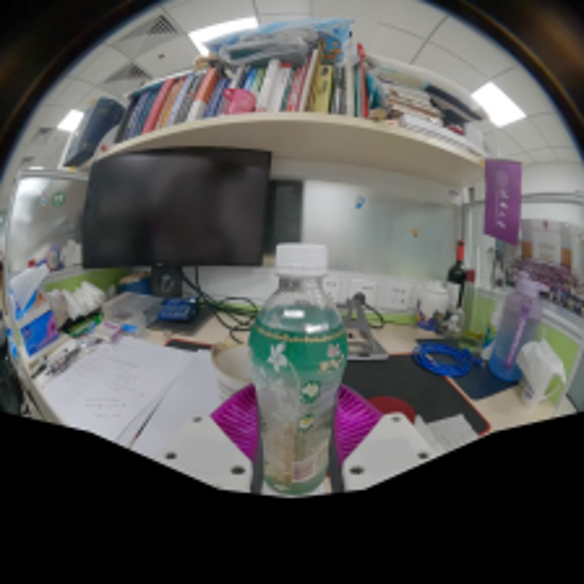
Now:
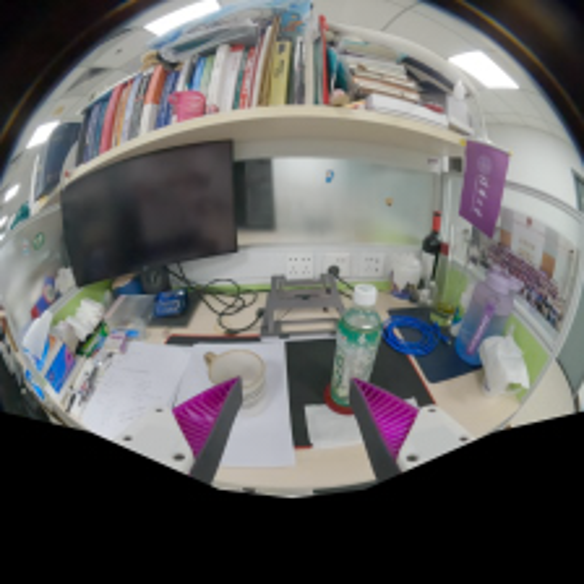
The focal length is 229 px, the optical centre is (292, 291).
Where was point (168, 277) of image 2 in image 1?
[181, 285]
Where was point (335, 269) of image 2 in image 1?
[361, 296]
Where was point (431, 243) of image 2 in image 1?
[456, 273]
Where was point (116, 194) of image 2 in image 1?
[147, 180]
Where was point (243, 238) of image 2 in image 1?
[267, 257]
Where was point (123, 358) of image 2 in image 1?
[112, 348]
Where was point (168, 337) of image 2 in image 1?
[169, 340]
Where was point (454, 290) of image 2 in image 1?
[482, 318]
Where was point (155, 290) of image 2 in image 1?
[164, 294]
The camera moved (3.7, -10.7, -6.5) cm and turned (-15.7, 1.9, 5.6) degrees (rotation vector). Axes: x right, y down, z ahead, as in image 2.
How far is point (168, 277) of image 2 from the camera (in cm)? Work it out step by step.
Same point in image 1: (181, 285)
Lens distortion: too large to triangulate
Estimated depth ≈ 64.6 cm
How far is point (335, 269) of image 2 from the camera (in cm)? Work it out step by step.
Same point in image 1: (361, 296)
Lens distortion: small
Without the rotation = (361, 296) rotated by (15.7, -1.9, -5.6) degrees = (352, 226)
Shift in y = 226 - 269 = -43 px
Pixels from centre = 226 - 291 = -65 px
Depth = (focal length * move down - pixels from centre * move ahead) / shift = (229 * (-10.7) - (-65) * (-6.5)) / (-43) = (-2450.3 - 422.5) / (-43) = -2872.8 / (-43) = 66.8 cm
